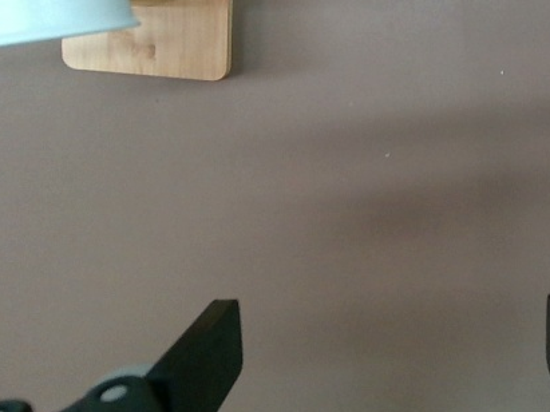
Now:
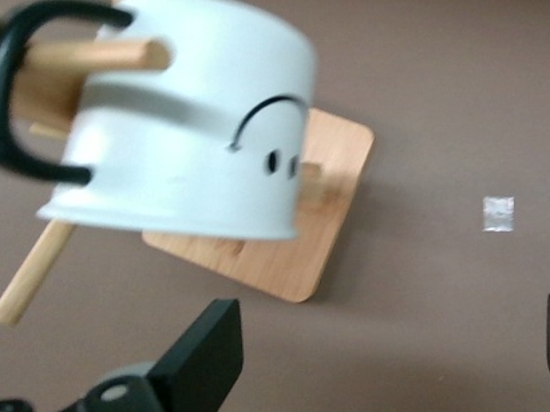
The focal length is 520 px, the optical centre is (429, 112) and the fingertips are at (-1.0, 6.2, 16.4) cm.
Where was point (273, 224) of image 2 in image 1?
[113, 17]
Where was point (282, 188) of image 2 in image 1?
out of view
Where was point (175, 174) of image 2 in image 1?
out of view
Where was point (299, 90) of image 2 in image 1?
out of view
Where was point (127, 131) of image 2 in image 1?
out of view
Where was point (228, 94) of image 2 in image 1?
out of view
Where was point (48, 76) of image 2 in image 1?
out of view
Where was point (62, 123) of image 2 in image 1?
out of view
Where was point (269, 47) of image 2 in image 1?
out of view
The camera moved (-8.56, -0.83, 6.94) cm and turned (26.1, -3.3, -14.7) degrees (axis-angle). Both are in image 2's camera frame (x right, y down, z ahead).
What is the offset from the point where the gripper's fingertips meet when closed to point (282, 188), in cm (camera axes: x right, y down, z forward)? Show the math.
Match in image 1: out of view, so can't triangulate
Depth by eye ≈ 20.7 cm
Right of the camera = (x − centre x) × depth ÷ focal length = (282 − 429) × 20.7 ÷ 520 = -5.9 cm
Down from the camera = (y − centre y) × depth ÷ focal length = (188 − 112) × 20.7 ÷ 520 = 3.0 cm
From the fingertips = (right, down, depth) − fingertips = (-5.9, 3.0, 20.7) − (-1.0, 6.2, 16.4) = (-4.9, -3.2, 4.3) cm
Between the fingers? no
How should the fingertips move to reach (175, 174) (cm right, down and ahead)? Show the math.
Match in image 1: out of view, so can't triangulate
Depth by eye ≈ 17.8 cm
Right of the camera = (x − centre x) × depth ÷ focal length = (175 − 429) × 17.8 ÷ 520 = -8.7 cm
Down from the camera = (y − centre y) × depth ÷ focal length = (174 − 112) × 17.8 ÷ 520 = 2.1 cm
From the fingertips = (right, down, depth) − fingertips = (-8.7, 2.1, 17.8) − (-1.0, 6.2, 16.4) = (-7.7, -4.1, 1.4) cm
Between the fingers? no
